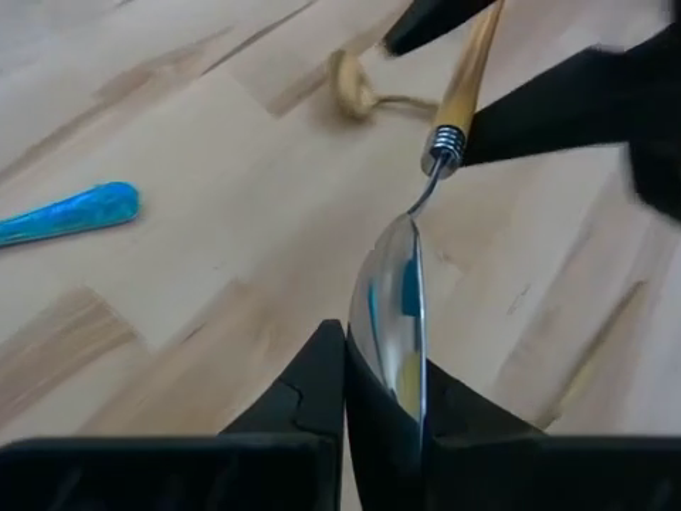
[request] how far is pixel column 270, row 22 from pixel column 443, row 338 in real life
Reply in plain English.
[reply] Straight-line distance, pixel column 443, row 338 to pixel column 270, row 22: 20.6 centimeters.
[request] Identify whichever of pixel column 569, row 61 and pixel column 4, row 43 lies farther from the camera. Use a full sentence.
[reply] Of pixel column 569, row 61 and pixel column 4, row 43, the one with the larger depth is pixel column 4, row 43.
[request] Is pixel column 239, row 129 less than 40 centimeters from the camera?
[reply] Yes
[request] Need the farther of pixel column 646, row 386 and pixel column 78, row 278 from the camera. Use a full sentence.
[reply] Of the two, pixel column 646, row 386 and pixel column 78, row 278, the farther is pixel column 646, row 386.
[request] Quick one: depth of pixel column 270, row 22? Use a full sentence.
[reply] Pixel column 270, row 22 is at a depth of 26.8 centimeters.
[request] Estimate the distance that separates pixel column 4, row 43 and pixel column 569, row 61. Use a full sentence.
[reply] The 3D distance between pixel column 4, row 43 and pixel column 569, row 61 comes to 23.8 centimeters.
